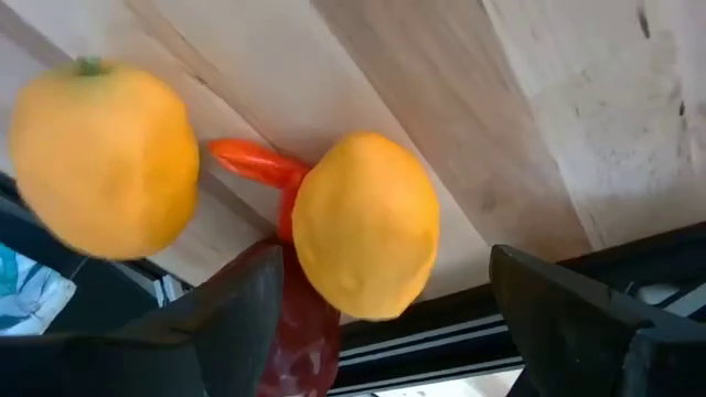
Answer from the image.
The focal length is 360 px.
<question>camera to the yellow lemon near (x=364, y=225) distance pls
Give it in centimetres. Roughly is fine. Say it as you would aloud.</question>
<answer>Twelve centimetres</answer>
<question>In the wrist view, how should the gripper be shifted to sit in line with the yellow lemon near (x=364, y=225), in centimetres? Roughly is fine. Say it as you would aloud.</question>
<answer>Left: one centimetre, then up: one centimetre</answer>
